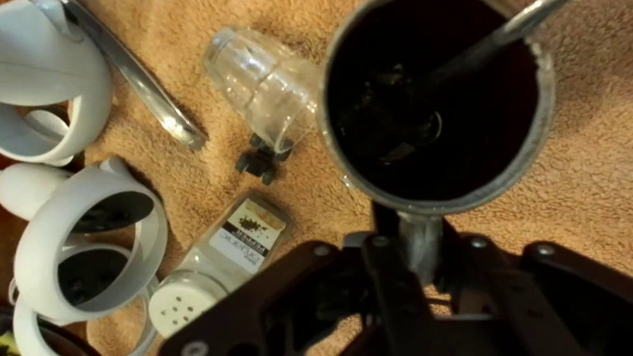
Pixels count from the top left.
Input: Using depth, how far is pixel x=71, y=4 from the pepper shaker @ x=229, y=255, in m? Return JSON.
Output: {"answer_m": 0.183}
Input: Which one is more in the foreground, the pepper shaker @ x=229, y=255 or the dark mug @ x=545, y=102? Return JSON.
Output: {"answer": "dark mug"}
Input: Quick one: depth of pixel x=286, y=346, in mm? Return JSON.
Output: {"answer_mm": 107}
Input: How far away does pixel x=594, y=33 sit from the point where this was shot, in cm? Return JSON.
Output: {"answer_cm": 20.6}
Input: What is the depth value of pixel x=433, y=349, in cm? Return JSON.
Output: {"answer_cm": 7.5}
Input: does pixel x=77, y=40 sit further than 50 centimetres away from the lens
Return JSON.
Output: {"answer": false}
